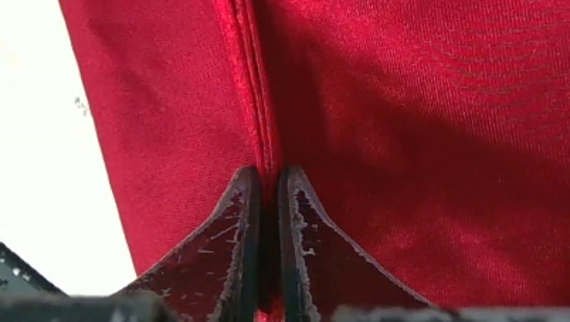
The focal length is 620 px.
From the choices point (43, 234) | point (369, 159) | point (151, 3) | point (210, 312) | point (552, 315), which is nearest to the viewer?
point (552, 315)

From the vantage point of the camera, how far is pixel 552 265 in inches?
5.04

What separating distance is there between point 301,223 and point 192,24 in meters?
0.077

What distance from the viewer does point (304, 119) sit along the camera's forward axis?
150 millimetres

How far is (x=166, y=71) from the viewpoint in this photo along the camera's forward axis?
16.8cm

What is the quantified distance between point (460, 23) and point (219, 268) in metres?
0.072

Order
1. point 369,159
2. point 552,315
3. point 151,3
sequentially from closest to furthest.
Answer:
1. point 552,315
2. point 369,159
3. point 151,3

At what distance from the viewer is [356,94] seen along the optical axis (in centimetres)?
14.1

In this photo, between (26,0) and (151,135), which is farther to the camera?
(26,0)

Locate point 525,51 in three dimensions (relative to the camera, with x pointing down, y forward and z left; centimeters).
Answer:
(-2.1, 11.7, -4.7)

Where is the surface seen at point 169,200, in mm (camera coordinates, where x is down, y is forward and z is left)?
(11, 179, 33)

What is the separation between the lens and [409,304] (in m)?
0.079

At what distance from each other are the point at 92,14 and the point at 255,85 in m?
0.062

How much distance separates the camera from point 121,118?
18.1 cm

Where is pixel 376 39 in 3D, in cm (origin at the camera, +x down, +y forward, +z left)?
(-2.7, 13.4, -2.0)

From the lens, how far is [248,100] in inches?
5.87

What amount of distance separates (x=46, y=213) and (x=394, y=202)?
0.485ft

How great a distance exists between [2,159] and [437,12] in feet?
0.617

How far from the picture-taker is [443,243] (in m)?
0.140

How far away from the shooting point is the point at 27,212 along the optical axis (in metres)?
0.242

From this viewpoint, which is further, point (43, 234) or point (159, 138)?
point (43, 234)

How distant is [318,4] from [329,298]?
0.082 m

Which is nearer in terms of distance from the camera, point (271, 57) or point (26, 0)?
point (271, 57)
